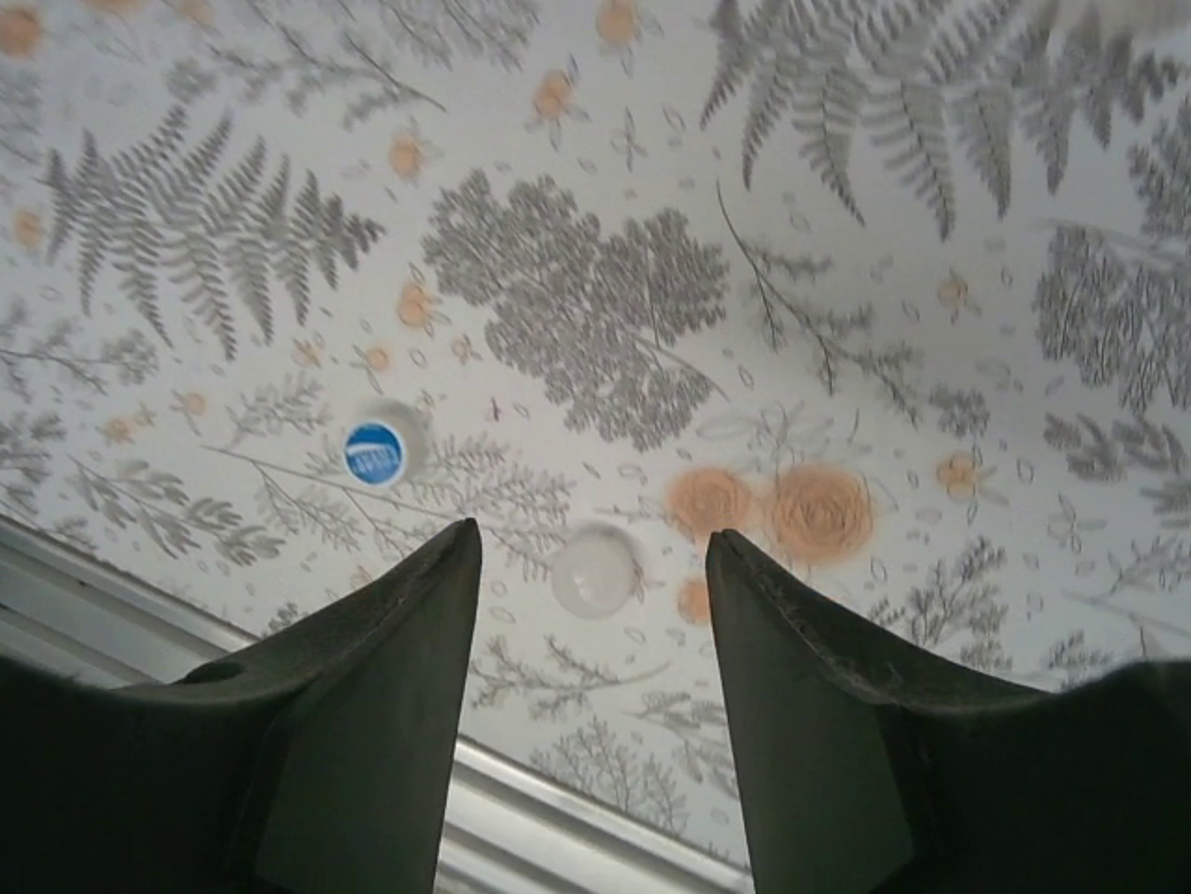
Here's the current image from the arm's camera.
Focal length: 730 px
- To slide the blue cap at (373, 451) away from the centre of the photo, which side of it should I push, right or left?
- right
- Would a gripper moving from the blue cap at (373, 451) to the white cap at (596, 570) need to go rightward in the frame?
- yes
